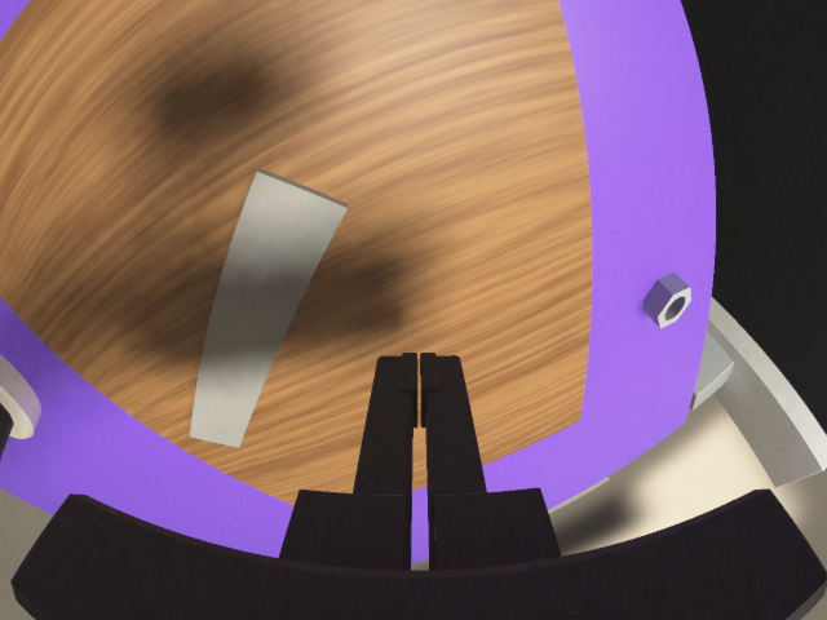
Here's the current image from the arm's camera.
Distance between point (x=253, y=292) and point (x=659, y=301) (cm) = 23
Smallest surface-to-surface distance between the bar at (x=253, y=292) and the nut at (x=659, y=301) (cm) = 20
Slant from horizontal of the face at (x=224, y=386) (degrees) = 0
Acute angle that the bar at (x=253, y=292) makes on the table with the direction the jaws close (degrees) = 57
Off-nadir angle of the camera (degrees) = 42
